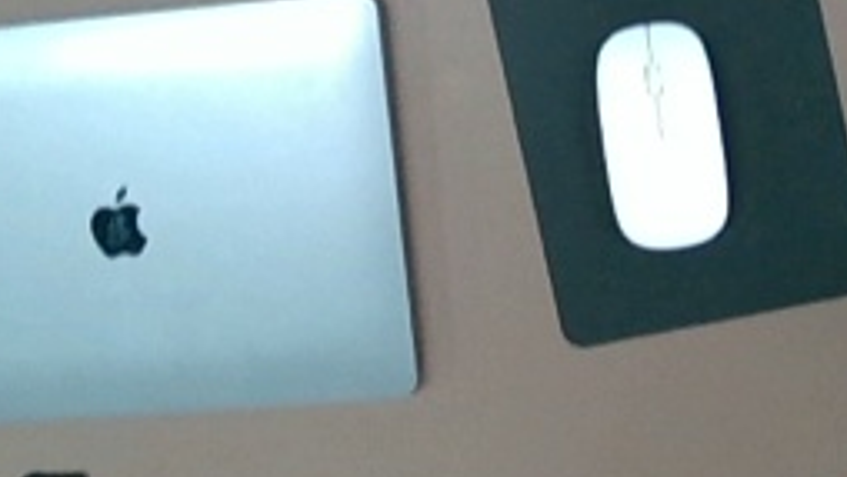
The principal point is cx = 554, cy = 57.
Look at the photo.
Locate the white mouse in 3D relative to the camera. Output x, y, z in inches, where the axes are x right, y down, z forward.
(2.0, 1.1, 25.4)

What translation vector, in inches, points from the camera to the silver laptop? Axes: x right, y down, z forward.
(-8.9, 3.2, 26.8)

